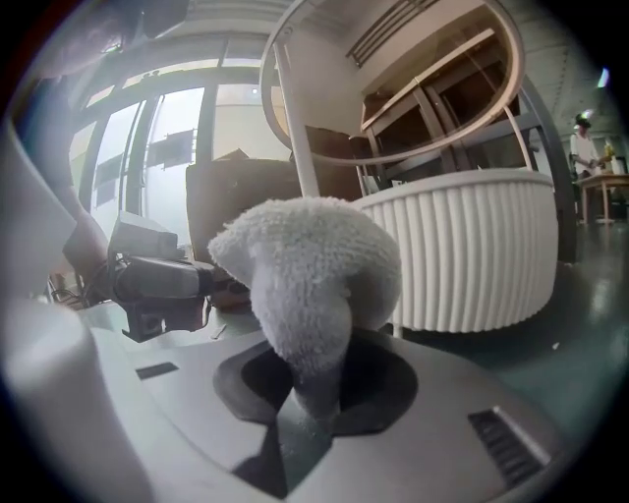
(1) how far is the cloth seen at (309, 285) from the surface at (390, 286) in real life
Reply in plain English.
Solution: The distance separating the surface at (390, 286) and the cloth seen at (309, 285) is roughly 4.4 centimeters.
(2) Need the farther of the surface at (261, 119) and the surface at (285, 295) from the camera. Reply in plain English.
Solution: Of the surface at (261, 119) and the surface at (285, 295), the more remote from the camera is the surface at (261, 119).
(3) Of the cloth seen at (309, 285) and the surface at (203, 151), which one is farther from the camera? Reply in plain English.
Solution: In terms of distance to the camera, between the surface at (203, 151) and the cloth seen at (309, 285) the larger belongs to the surface at (203, 151).
(4) What's the range from the camera to the surface at (441, 159)? Reply in plain English.
Solution: The scene depth at the surface at (441, 159) is 41.2 centimeters.
